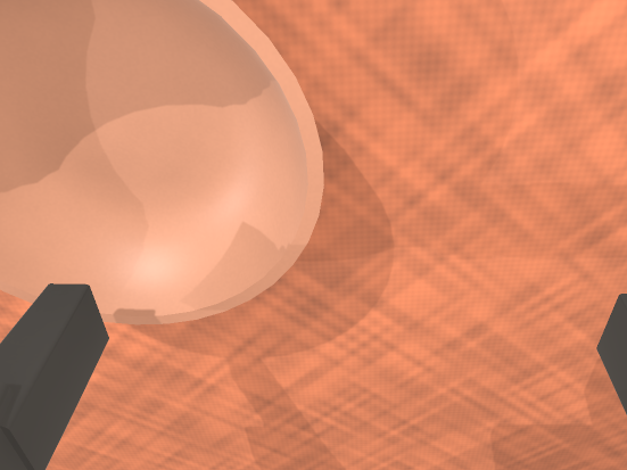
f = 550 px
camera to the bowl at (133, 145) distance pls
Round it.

0.12 m

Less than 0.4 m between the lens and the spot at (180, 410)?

Yes

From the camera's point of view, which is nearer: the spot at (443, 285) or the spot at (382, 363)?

The spot at (443, 285)

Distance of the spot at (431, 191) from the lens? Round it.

0.13 m

